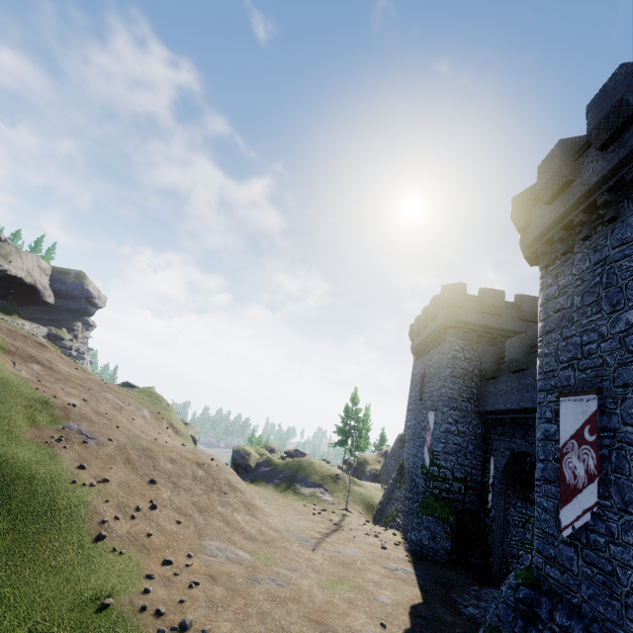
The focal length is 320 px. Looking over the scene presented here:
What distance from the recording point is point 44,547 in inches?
373

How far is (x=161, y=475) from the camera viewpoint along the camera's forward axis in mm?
15883

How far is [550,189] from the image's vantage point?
1171 cm

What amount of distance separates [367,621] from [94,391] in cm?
2257

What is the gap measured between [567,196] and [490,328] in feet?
41.3

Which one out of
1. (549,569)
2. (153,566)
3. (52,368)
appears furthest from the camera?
(52,368)

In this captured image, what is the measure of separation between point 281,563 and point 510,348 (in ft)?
49.9

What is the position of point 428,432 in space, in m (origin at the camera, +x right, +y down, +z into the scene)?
(8.03, 8.31, 22.64)

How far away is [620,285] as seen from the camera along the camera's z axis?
870 cm

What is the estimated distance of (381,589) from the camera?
12.5m

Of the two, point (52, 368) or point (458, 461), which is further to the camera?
point (52, 368)

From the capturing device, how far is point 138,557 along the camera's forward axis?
10.5 m

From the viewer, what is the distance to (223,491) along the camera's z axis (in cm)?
1708

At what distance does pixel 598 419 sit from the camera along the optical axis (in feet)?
27.9

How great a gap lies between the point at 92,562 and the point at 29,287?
71.3 meters

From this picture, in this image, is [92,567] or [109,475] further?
[109,475]

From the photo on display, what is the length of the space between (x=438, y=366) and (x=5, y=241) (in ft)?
258

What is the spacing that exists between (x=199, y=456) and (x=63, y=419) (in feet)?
24.3

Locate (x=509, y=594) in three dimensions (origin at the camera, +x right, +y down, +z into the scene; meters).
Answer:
(5.89, 8.47, 9.63)

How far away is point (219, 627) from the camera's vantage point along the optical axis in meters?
8.35

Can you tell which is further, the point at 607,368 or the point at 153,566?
the point at 153,566

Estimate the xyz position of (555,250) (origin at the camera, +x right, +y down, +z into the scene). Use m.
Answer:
(9.10, -2.51, 12.05)

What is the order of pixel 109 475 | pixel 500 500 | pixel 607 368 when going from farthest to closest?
pixel 500 500, pixel 109 475, pixel 607 368
